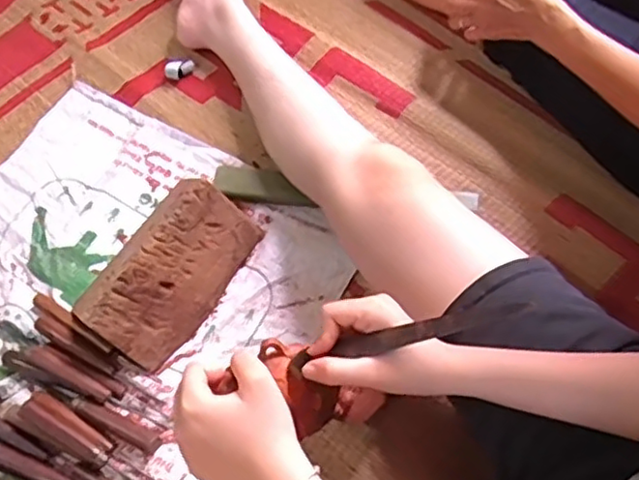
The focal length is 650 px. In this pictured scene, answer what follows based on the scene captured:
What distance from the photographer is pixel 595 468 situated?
1.563ft

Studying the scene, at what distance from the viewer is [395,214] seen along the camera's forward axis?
24.96 inches

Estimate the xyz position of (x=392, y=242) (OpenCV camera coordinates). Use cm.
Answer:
(7.1, 0.2, 62.6)

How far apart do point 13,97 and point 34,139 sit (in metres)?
0.08

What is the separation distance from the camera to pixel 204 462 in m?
0.46

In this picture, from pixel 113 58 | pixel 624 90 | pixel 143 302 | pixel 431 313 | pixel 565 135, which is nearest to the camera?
pixel 431 313

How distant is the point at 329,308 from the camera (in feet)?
1.65

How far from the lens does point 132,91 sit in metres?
0.89

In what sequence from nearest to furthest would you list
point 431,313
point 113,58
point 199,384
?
point 199,384 < point 431,313 < point 113,58

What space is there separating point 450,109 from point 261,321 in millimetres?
374

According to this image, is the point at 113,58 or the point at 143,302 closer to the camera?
the point at 143,302

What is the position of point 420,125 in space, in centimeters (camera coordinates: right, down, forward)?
(13.0, -14.8, 83.6)

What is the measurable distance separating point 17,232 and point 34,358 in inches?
6.71

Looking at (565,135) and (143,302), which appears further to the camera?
(565,135)

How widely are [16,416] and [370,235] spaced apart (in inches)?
16.72

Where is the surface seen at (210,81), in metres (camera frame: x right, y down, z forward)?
(-0.148, -0.214, 0.889)

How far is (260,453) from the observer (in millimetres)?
446

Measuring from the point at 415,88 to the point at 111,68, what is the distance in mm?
417

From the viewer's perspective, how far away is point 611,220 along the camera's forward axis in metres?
0.78

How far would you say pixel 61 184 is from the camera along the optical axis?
0.84 metres

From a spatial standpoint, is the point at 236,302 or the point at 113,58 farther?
the point at 113,58

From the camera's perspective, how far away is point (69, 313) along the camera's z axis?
0.77 m

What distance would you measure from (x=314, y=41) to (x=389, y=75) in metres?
0.11
